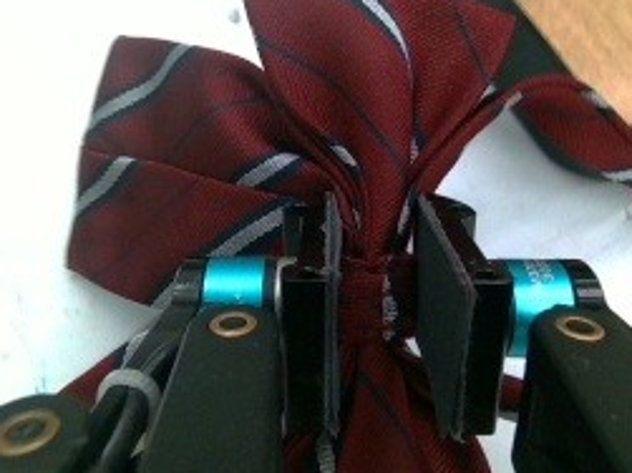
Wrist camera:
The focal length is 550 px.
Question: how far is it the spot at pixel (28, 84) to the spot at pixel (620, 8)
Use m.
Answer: My estimate is 0.177 m.

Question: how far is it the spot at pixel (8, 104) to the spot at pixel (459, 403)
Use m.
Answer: My estimate is 0.154 m.

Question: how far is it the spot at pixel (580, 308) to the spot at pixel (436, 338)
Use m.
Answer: My estimate is 0.021 m.

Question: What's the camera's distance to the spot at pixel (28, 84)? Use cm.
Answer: 16.4 cm, roughly.

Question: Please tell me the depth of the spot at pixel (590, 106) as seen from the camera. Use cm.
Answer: 10.9 cm.

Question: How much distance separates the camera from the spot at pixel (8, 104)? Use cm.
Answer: 16.2 cm from the camera.

